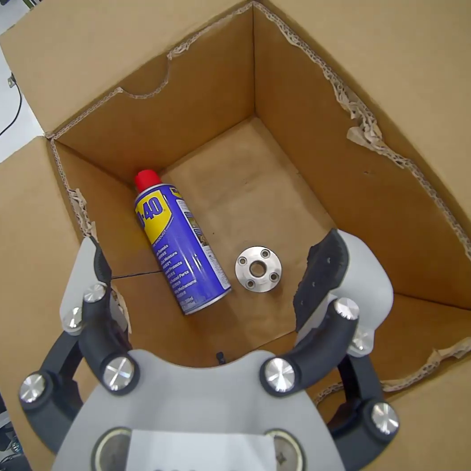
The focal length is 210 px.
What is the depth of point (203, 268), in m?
0.240
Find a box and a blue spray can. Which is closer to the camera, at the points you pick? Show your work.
Box: pixel (332, 88), depth ≈ 15.1 cm
Blue spray can: pixel (179, 250), depth ≈ 24.5 cm
Compare the depths: 15.1 < 24.5
Closer to the camera: box
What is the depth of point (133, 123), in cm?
22.7
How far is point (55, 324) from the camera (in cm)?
15.8
